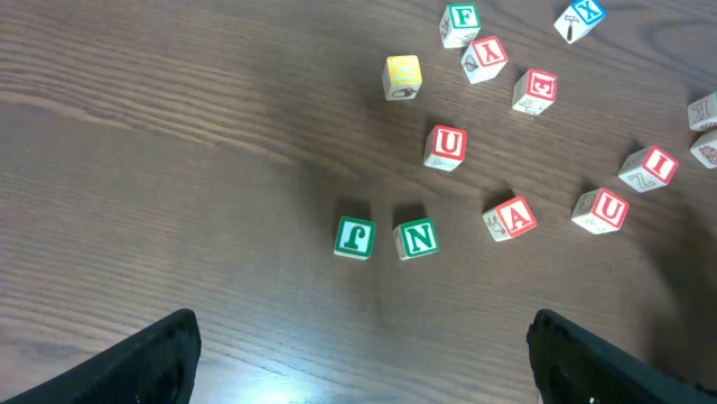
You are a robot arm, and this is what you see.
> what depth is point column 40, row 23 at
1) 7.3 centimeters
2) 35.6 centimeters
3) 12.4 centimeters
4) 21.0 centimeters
2
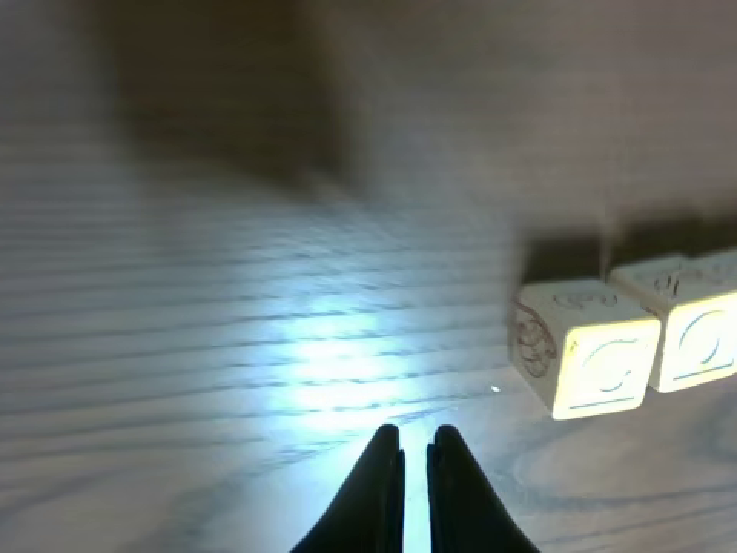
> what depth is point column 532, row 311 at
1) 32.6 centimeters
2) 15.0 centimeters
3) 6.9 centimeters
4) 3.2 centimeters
2
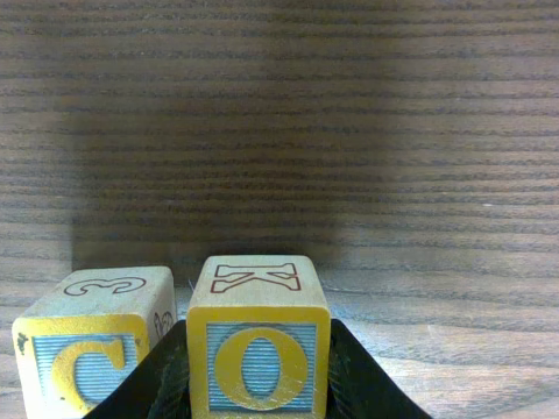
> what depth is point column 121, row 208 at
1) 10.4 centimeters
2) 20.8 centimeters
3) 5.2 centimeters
1
